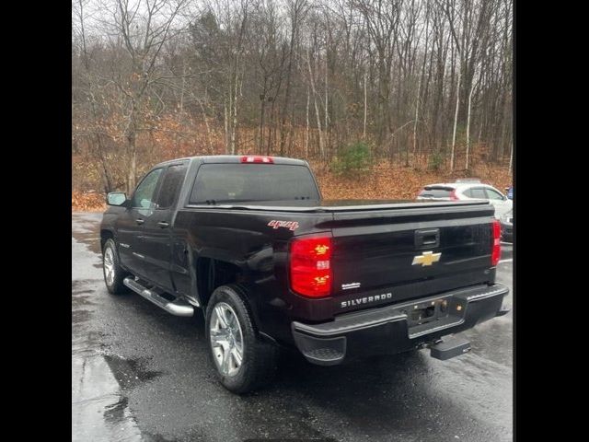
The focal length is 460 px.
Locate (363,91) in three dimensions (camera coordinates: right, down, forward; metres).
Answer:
(4.36, -8.12, 28.69)

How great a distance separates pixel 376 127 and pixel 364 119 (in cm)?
135

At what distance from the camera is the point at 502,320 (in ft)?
18.5

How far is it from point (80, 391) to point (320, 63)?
27.8 meters

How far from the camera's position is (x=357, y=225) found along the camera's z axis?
3.06m

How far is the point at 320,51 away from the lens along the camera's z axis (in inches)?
1129

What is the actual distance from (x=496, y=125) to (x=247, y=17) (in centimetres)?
1646

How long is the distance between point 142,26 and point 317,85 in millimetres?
12217

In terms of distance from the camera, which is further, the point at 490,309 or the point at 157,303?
the point at 157,303

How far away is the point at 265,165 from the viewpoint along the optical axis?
5.02 m

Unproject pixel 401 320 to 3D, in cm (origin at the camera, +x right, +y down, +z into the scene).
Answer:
(71, 67, 304)

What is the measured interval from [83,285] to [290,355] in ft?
14.5

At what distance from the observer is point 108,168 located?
2319 centimetres

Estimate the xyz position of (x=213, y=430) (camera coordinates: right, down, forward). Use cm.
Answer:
(-54, 139, 304)

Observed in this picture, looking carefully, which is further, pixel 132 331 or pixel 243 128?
pixel 243 128

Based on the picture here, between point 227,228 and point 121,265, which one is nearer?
point 227,228

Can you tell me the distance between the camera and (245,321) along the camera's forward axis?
3.38 metres

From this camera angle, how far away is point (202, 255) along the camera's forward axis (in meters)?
3.91

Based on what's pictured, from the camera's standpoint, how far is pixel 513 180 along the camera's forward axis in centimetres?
166

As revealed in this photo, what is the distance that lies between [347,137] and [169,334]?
24.3 meters

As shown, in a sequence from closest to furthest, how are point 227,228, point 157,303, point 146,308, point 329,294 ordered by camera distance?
1. point 329,294
2. point 227,228
3. point 157,303
4. point 146,308

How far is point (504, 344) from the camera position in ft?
15.7

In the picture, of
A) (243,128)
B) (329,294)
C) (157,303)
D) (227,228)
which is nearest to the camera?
(329,294)
